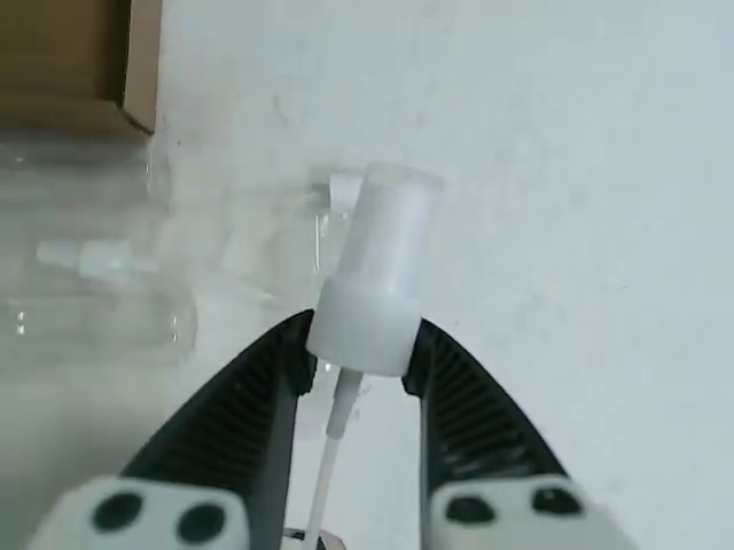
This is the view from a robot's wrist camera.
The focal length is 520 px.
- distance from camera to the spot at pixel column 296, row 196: 0.30 m
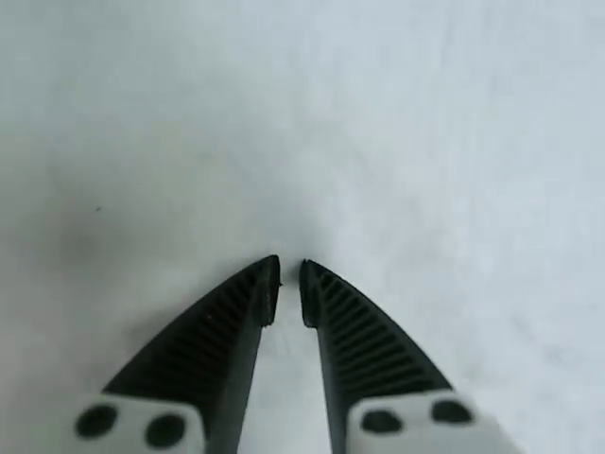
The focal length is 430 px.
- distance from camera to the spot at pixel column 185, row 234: 0.14 m
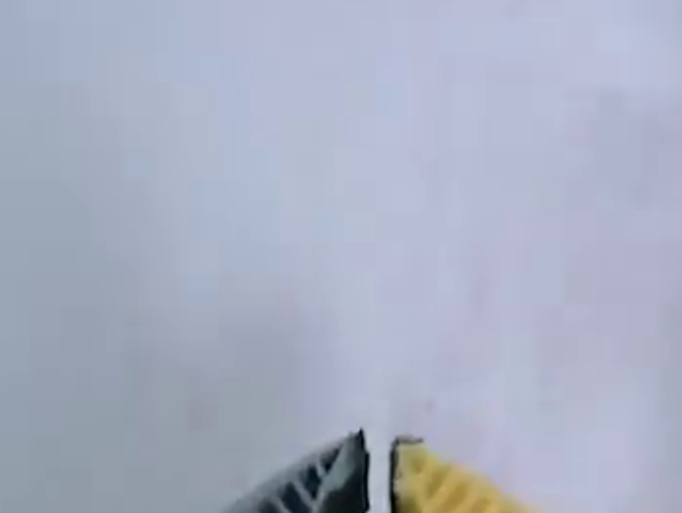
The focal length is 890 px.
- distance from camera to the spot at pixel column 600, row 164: 0.23 m
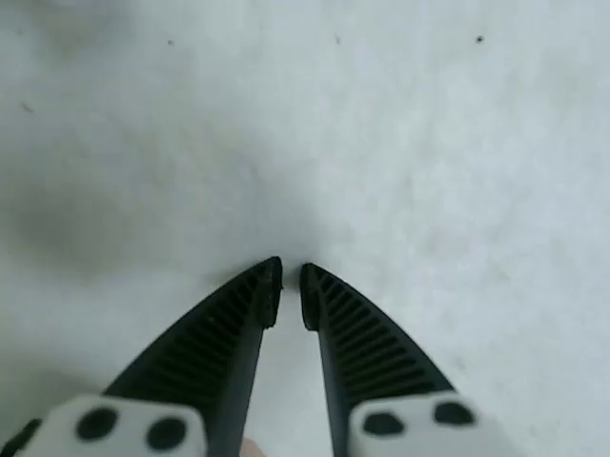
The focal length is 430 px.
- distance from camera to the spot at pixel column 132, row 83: 0.12 m
